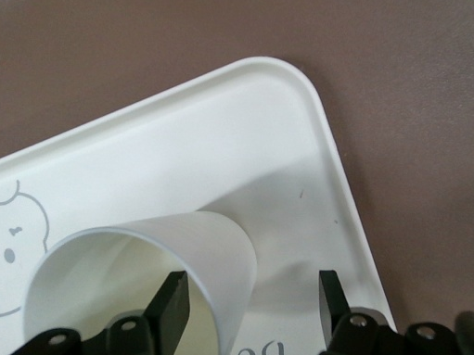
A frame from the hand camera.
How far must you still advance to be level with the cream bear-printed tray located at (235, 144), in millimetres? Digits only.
39
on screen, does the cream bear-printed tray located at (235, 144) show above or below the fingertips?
Above
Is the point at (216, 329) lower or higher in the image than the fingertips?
Lower
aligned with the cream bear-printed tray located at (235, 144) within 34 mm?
Nope
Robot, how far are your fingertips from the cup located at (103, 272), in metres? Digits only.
0.067
